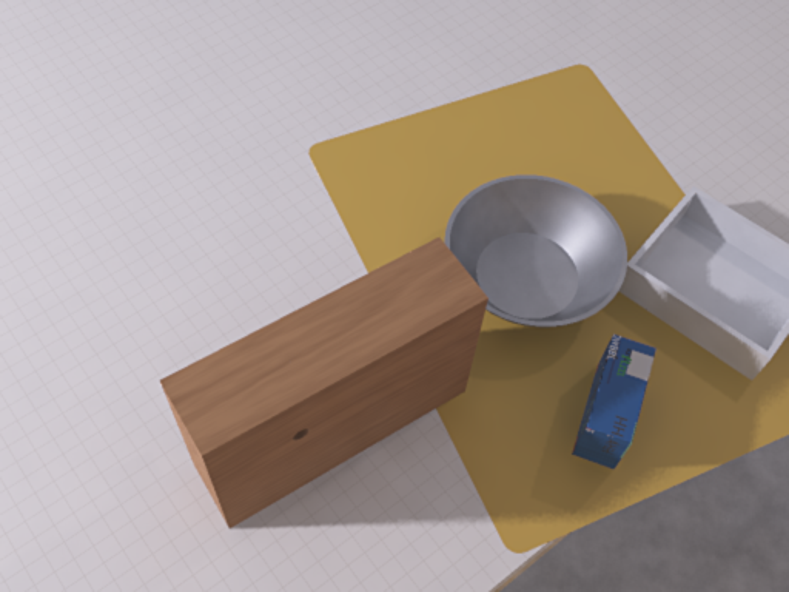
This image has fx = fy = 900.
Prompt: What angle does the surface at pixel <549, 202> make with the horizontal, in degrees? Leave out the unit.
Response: 58

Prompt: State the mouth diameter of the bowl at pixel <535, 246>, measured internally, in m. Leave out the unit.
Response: 0.14

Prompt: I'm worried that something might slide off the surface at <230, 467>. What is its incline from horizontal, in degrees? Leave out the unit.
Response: 90

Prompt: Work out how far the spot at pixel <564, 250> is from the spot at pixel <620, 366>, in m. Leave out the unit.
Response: 0.14

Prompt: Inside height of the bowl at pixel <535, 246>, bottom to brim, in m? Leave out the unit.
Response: 0.04

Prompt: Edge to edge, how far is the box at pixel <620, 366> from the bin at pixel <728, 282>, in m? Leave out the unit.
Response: 0.06

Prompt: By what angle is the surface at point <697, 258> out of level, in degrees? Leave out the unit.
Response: 0

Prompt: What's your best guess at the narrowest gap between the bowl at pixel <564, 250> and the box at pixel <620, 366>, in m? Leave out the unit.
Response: 0.02

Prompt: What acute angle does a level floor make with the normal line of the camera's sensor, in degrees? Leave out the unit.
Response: 58

